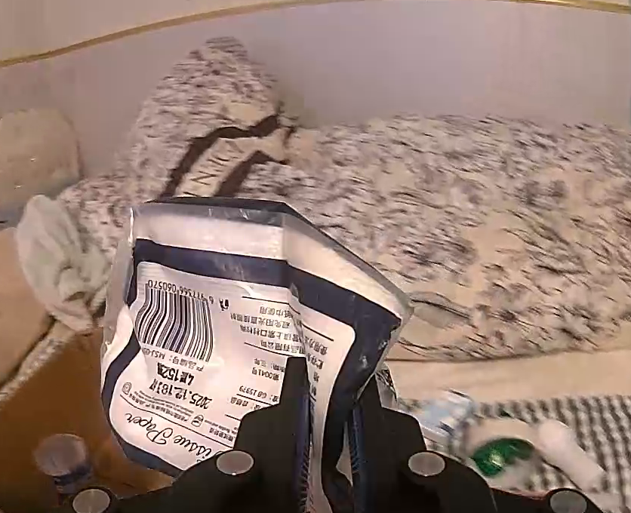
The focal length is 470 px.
the cardboard box at (28,426) depth value (mm): 415
